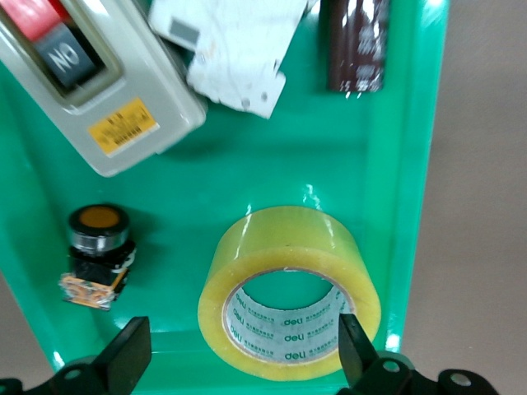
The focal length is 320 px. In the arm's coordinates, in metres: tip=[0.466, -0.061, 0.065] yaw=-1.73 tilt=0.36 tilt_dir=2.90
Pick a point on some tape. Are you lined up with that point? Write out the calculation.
Tape: at (272, 343)
Where the gripper would land: (253, 246)
Gap right in the image ≈ 0.013 m
Gap up in the image ≈ -0.061 m
Image right, in the arm's axes = (cos(yaw), sin(yaw)) = (cos(-1.73), sin(-1.73)) = (-0.159, -0.987)
Image up, in the arm's axes = (-sin(yaw), cos(yaw)) = (0.987, -0.159)
Move = gap right × image right + gap up × image up = 0.013 × (-0.159, -0.987) + (-0.061) × (0.987, -0.159) = (-0.062, -0.003) m
Target = tip + move = (0.466, -0.061) + (-0.062, -0.003) = (0.404, -0.064) m
Distance to move = √((-0.062)² + (-0.003)²) = 0.062 m
Lined up (within 0.02 m)? 0.062 ≥ 0.02, so no
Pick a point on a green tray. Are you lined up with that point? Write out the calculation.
Green tray: at (359, 170)
Where the gripper would land: (253, 246)
Gap right in the image ≈ 0.069 m
Gap up in the image ≈ 0.057 m
Image right, in the arm's axes = (cos(yaw), sin(yaw)) = (cos(-1.73), sin(-1.73)) = (-0.159, -0.987)
Image up, in the arm's axes = (-sin(yaw), cos(yaw)) = (0.987, -0.159)
Move = gap right × image right + gap up × image up = 0.069 × (-0.159, -0.987) + 0.057 × (0.987, -0.159) = (0.045, -0.077) m
Target = tip + move = (0.466, -0.061) + (0.045, -0.077) = (0.511, -0.138) m
Distance to move = √(0.045² + (-0.077)²) = 0.089 m
Lined up (within 0.02 m)? 0.089 ≥ 0.02, so no
